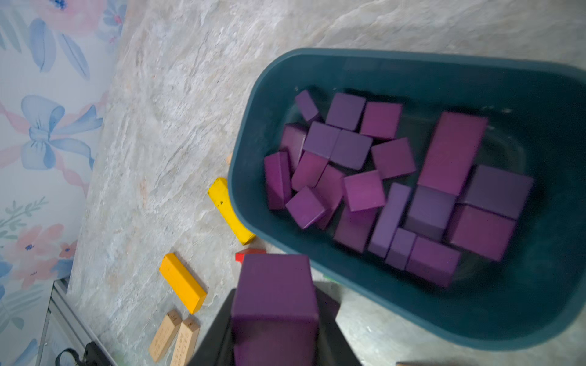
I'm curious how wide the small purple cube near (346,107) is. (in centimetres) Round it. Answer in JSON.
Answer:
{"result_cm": 3}
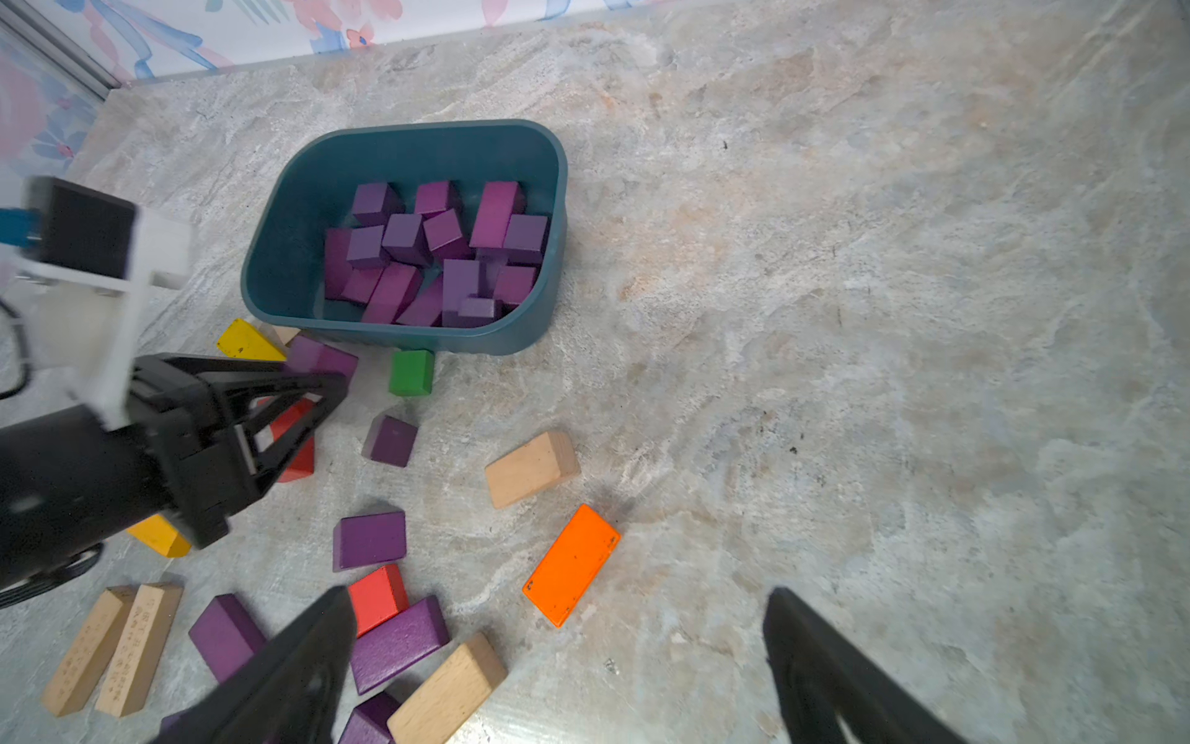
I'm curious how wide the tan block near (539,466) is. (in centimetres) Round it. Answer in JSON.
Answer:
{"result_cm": 3}
